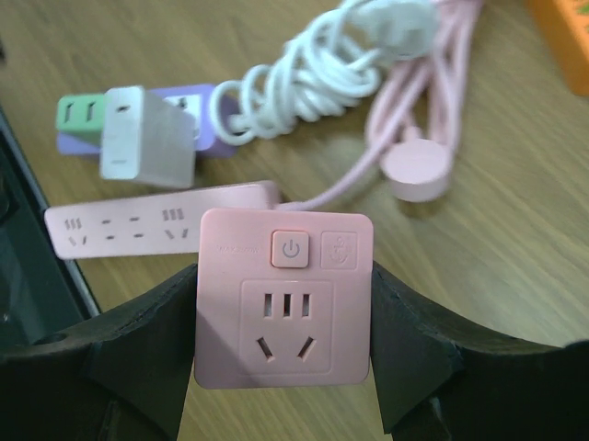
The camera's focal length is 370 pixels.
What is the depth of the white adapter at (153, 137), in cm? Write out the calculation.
True size ~ 5.9 cm
Endpoints: (102, 132), (193, 141)
Size in pixels = sqrt((193 - 102)**2 + (141 - 132)**2) = 91 px
Distance = focal length * true size / size in pixels = 370 * 5.9 / 91 = 24.0 cm
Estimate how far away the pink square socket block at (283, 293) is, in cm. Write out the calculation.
True size ~ 5.7 cm
Endpoints: (281, 386), (286, 211)
Size in pixels = sqrt((286 - 281)**2 + (386 - 211)**2) = 175 px
Distance = focal length * true size / size in pixels = 370 * 5.7 / 175 = 12.1 cm
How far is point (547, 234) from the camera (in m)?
0.21
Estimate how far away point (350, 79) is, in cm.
22.5
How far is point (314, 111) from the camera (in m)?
0.24
